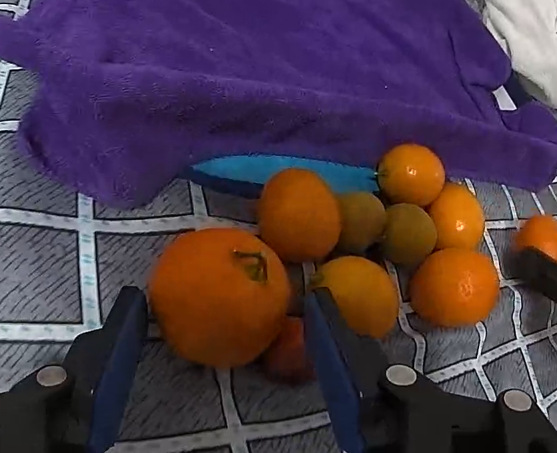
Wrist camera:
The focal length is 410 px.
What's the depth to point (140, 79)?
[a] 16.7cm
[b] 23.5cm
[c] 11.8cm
c

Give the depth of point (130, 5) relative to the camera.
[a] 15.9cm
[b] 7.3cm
a

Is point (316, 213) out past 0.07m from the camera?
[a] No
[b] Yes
b

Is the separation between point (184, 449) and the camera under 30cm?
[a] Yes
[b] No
a

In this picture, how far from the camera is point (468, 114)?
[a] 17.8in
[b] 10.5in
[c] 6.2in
b

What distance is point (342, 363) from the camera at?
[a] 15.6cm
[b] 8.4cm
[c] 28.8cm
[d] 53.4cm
b

